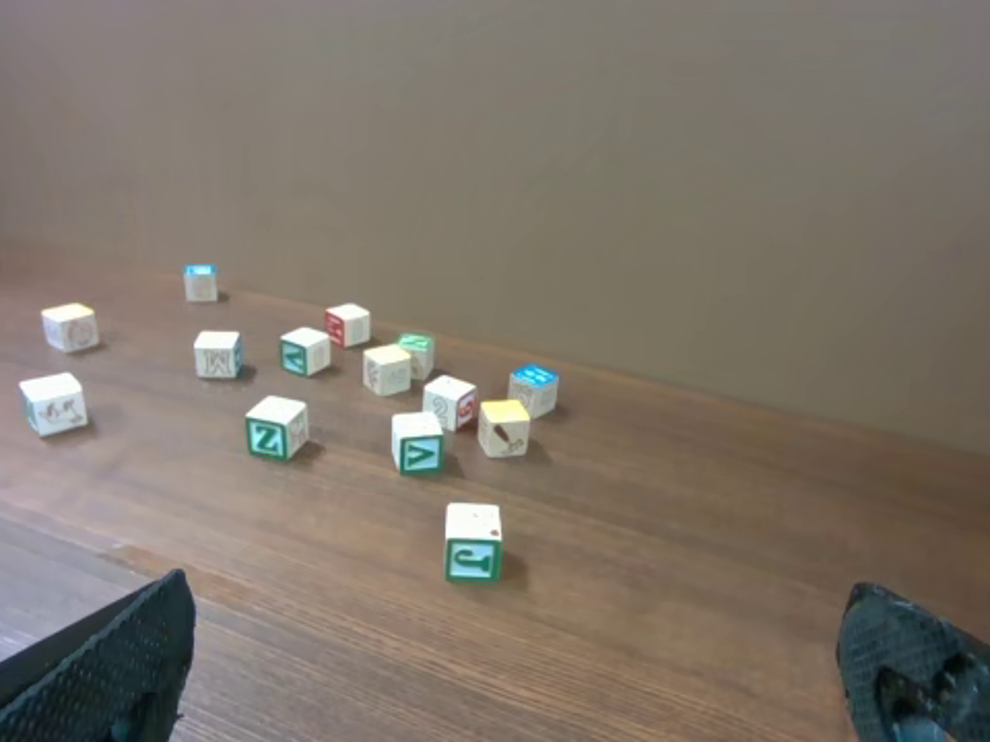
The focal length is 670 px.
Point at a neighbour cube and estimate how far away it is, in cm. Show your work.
Pixel: (448, 392)
Edge pixels: (433, 382), (470, 420)
Apparent size = √((470 - 433)² + (420 - 382)²) = 53 px
Actual size ≈ 4.1 cm
Depth = focal length × actual size / apparent size = 670 × 4.1 / 53 = 51.8 cm
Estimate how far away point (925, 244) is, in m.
0.52
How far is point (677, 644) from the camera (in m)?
0.34
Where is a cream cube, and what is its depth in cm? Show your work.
Pixel: (279, 415)
Edge pixels: (246, 428), (308, 428)
Apparent size = 308 - 246 = 62 px
Actual size ≈ 4.0 cm
Depth = focal length × actual size / apparent size = 670 × 4.0 / 62 = 43.2 cm
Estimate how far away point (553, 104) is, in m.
0.57
